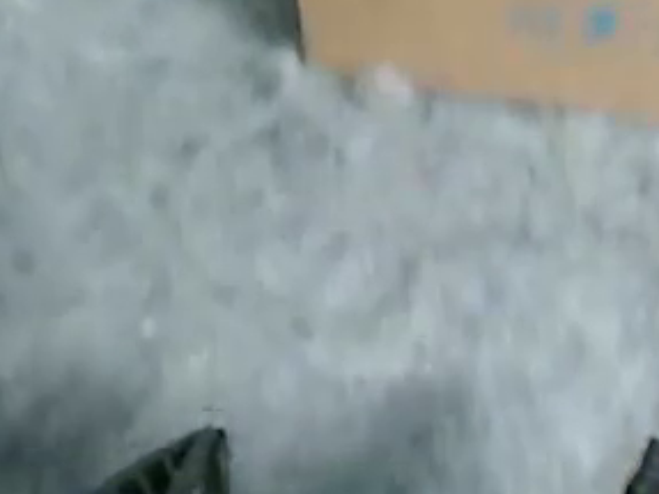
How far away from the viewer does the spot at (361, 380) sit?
approximately 15.8 cm
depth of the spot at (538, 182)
approximately 17.0 cm
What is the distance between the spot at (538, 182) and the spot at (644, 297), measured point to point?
approximately 2.5 cm
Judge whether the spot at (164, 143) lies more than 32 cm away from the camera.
no
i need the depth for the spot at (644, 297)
approximately 16.2 cm
